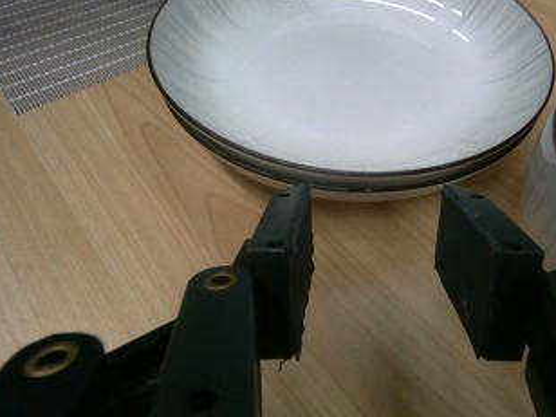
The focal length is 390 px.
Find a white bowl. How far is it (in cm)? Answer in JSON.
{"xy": [365, 87], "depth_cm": 20.5}
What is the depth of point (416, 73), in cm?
21.3
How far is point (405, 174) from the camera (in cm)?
12.8
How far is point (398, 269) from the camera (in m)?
0.151
